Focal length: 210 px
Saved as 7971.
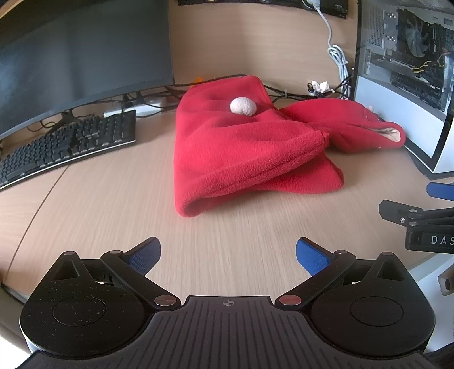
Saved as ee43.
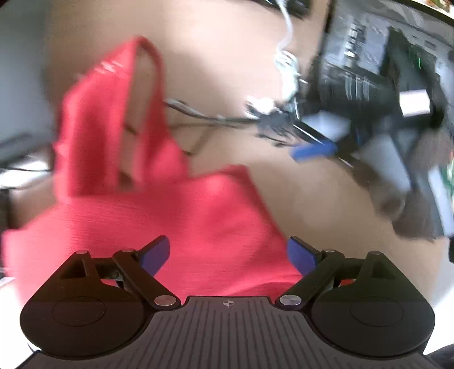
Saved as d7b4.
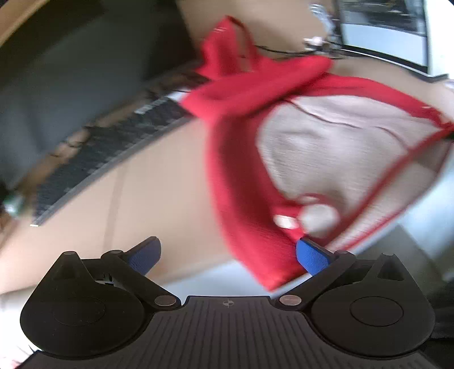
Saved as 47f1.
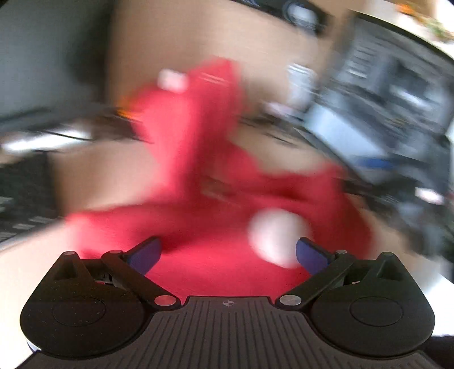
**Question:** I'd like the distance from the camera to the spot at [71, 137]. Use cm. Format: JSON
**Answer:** {"value_cm": 28.8}

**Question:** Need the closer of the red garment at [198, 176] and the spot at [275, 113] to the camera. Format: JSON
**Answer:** {"value": "red garment at [198, 176]"}

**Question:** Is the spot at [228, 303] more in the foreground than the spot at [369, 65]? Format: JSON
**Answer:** {"value": true}

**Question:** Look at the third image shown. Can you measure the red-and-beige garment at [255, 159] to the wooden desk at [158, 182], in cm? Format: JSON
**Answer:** {"value_cm": 14.0}

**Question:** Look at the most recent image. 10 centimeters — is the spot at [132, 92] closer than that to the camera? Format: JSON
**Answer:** {"value": false}

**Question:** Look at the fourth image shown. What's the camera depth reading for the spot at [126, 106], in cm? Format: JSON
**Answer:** {"value_cm": 34.1}

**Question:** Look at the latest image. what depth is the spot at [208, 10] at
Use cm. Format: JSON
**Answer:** {"value_cm": 28.4}

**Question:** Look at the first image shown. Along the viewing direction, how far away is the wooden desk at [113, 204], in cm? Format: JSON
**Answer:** {"value_cm": 25.0}

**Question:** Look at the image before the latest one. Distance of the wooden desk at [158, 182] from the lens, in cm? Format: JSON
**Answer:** {"value_cm": 29.6}

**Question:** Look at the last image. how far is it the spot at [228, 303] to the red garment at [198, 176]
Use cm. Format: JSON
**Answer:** {"value_cm": 20.4}

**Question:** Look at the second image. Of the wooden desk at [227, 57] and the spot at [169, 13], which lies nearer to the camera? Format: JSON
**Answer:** {"value": "spot at [169, 13]"}

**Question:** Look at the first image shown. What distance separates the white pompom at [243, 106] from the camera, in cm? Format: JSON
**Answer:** {"value_cm": 32.9}

